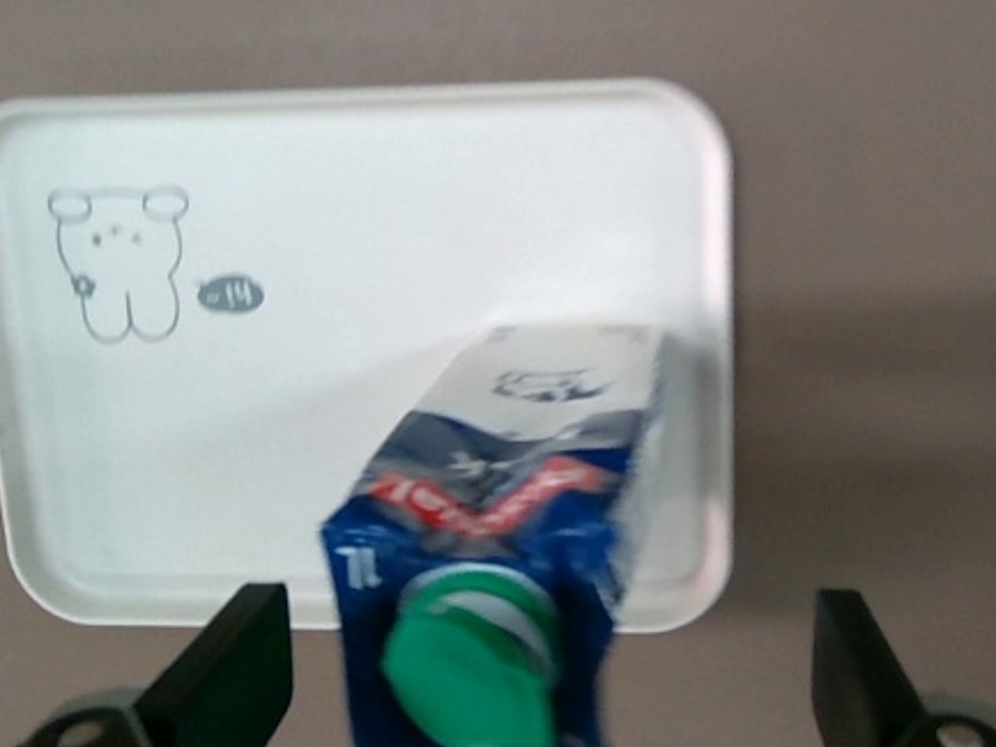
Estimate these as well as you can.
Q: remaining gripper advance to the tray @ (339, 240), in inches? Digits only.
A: 7.8
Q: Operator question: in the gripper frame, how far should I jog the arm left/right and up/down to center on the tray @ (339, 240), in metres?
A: left by 0.099, then up by 0.057
